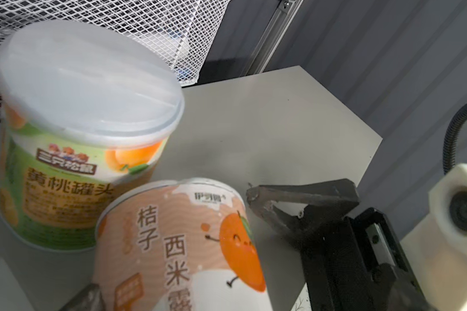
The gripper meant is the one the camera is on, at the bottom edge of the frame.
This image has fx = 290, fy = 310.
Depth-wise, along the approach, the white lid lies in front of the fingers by 5.6 cm.
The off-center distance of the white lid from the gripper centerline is 6.3 cm to the left.
